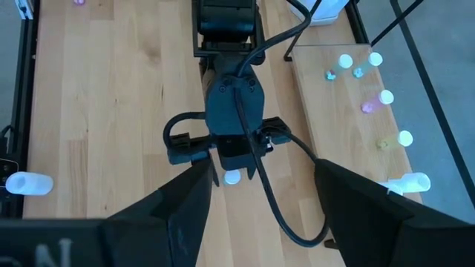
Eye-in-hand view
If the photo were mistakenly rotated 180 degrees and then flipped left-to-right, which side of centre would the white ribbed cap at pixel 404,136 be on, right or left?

right

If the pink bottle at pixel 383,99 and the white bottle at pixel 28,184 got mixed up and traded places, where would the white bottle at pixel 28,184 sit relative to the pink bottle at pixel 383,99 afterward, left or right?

right

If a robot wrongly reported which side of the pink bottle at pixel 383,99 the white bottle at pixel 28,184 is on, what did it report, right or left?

right

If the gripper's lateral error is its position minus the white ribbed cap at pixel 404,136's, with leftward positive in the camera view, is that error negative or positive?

positive

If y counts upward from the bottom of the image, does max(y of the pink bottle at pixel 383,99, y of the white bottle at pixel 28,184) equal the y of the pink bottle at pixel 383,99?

yes

